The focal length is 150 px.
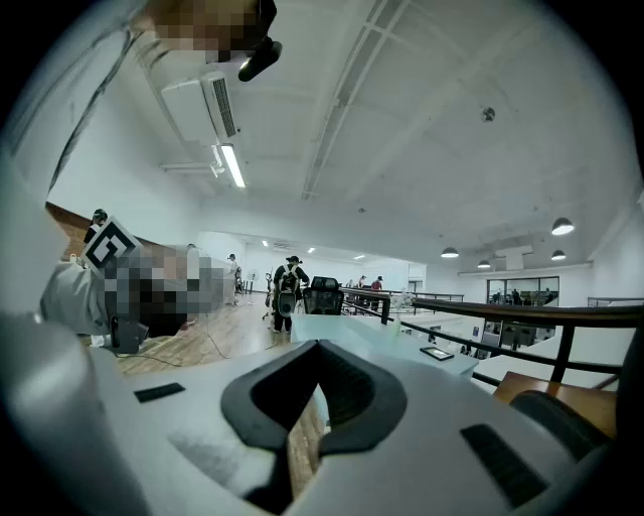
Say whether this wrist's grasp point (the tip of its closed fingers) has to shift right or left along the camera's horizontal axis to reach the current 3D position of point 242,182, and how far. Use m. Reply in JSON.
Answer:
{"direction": "left", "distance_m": 1.510}

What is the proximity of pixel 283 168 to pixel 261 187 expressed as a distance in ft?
3.23

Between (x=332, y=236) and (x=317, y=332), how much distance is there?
3.24m

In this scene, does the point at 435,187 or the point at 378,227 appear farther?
the point at 378,227

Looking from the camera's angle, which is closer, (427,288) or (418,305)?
(418,305)

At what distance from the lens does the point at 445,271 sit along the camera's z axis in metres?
4.64

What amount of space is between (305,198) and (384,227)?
7.698ft

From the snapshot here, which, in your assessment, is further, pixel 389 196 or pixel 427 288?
pixel 427 288

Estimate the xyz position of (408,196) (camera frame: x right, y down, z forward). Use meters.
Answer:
(2.009, -1.570, 3.126)

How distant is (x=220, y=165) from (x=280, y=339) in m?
3.14

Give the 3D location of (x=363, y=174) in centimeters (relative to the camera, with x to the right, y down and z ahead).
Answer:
(86.9, -185.5, 288.2)

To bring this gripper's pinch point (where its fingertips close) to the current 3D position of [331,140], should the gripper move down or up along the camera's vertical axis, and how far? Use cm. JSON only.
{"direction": "up", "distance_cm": 198.2}

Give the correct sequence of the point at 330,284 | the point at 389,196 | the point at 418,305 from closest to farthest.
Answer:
the point at 418,305, the point at 330,284, the point at 389,196

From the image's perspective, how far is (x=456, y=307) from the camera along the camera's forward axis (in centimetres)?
72.2

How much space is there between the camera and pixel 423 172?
2.41 meters

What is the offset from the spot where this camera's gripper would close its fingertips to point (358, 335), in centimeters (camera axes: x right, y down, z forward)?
(24.2, 41.7, 81.3)

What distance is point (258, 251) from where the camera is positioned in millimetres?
5070

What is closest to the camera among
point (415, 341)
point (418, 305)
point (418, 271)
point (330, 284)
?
point (415, 341)

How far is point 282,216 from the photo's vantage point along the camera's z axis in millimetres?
3776

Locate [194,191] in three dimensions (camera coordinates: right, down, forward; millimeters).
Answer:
(-3287, -1823, 3011)

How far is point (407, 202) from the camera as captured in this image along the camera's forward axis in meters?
3.35

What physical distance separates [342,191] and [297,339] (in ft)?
11.67

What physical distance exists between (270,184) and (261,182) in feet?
0.74

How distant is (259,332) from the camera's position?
270.4cm

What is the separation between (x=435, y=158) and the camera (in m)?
2.03

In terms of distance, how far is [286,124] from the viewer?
1.80 metres

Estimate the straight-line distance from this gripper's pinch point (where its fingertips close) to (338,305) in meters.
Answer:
1.75
